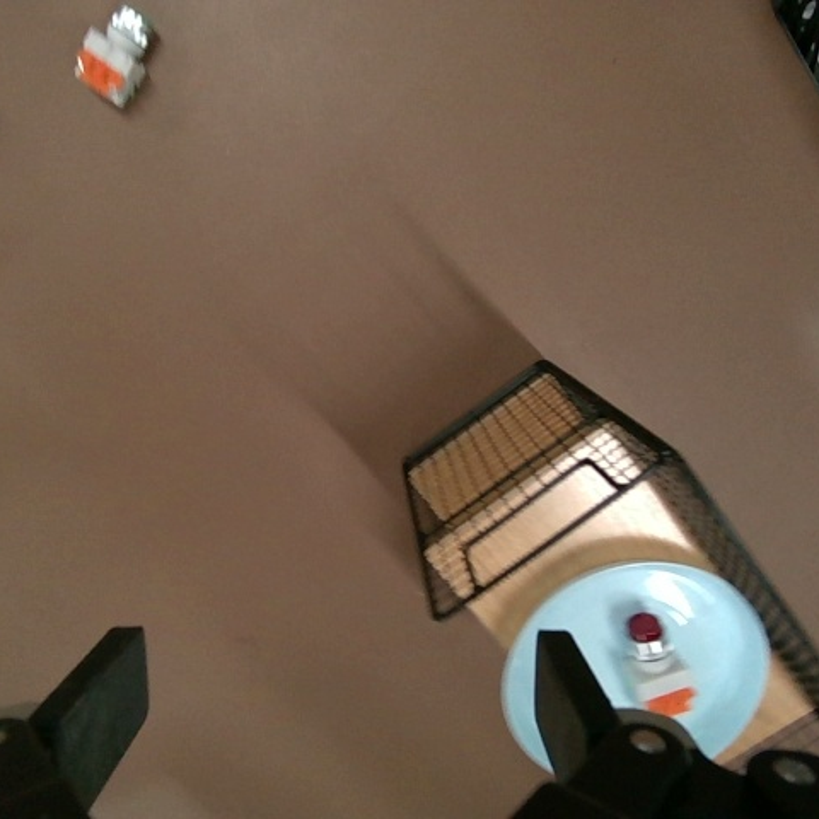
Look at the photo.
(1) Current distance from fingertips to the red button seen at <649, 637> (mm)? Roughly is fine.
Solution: It's 357 mm.
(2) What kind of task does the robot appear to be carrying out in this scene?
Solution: Probably sorting or moving small parts
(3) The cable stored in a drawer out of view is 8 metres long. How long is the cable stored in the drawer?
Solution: 8 metres
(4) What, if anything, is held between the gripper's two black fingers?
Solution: Nothing is held between the fingers, which are spread apart.
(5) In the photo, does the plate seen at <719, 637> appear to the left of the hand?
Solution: No
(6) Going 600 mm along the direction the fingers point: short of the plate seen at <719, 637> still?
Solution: No
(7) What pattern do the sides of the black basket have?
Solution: The sides have a grid pattern of thin crossing wires.
